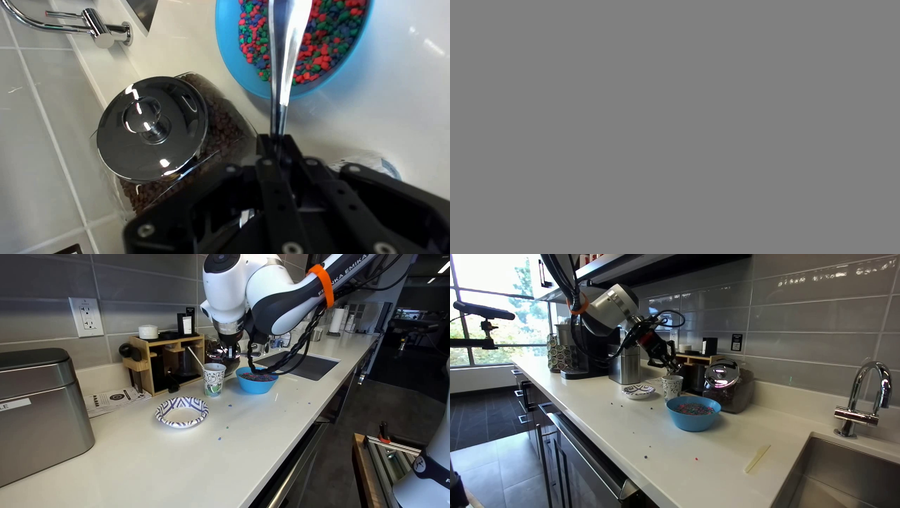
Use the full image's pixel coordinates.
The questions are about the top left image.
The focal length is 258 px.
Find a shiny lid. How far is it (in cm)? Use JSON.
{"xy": [183, 116], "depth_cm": 29.0}
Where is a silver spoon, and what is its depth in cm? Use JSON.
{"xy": [283, 67], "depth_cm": 13.5}
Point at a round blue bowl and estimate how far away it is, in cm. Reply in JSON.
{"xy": [229, 46], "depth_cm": 31.7}
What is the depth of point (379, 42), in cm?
25.2
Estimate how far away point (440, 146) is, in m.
0.233
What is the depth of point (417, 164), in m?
0.248
